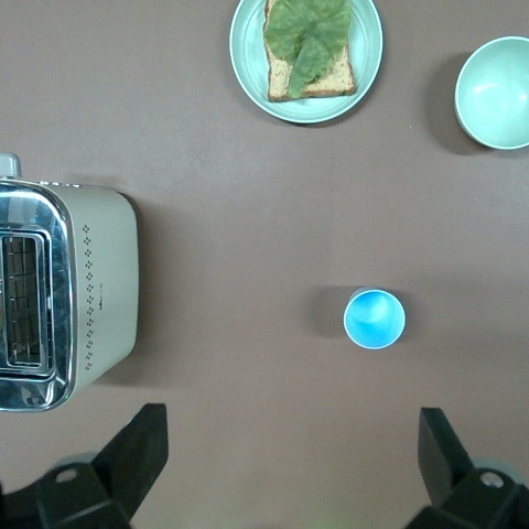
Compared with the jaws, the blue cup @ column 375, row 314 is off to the right.
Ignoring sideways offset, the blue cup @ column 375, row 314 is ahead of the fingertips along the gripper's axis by 439 mm.
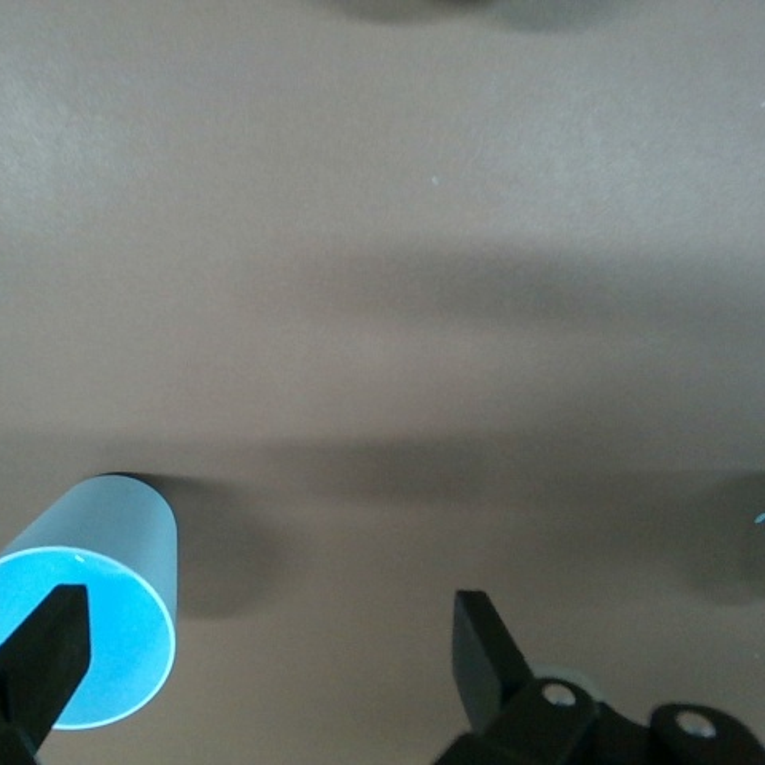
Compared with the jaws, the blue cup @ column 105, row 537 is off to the left.
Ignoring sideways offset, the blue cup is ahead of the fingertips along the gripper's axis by 60 mm.
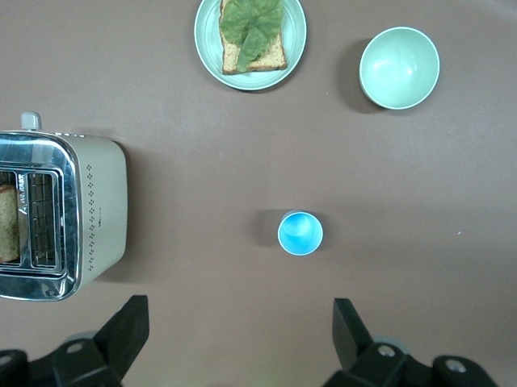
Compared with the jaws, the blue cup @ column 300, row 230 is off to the right.
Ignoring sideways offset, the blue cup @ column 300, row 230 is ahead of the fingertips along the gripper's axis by 439 mm.
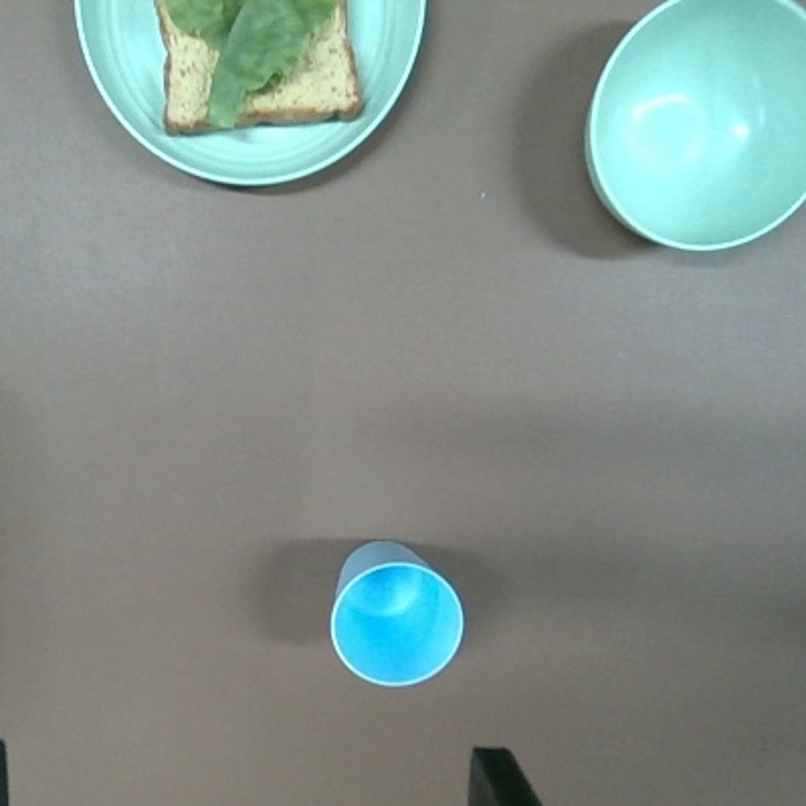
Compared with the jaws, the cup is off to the right.
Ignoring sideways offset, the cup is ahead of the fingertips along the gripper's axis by 377 mm.
